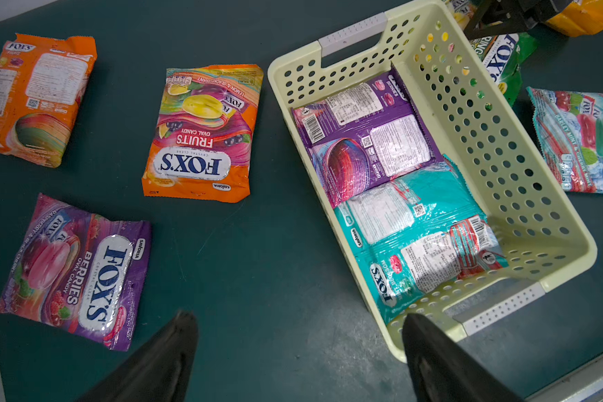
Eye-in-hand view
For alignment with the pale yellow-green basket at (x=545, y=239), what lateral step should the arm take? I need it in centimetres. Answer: 25.4 right
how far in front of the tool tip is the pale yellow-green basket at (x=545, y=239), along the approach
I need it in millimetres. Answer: 131
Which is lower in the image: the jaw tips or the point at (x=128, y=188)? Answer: The jaw tips
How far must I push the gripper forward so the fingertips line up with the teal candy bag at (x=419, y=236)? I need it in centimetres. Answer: 15.0
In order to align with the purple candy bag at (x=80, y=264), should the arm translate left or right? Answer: left
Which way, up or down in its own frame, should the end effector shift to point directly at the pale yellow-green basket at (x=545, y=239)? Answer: down
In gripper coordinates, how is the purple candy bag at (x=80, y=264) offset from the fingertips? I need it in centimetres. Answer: 24.5 left, 9.2 down and 13.5 forward
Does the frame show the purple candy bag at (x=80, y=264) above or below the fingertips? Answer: Above
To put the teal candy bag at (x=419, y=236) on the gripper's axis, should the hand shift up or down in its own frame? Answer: down
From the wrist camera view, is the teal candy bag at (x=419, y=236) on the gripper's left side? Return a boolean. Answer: False
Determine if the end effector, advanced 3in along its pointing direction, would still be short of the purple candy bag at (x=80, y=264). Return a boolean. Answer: True
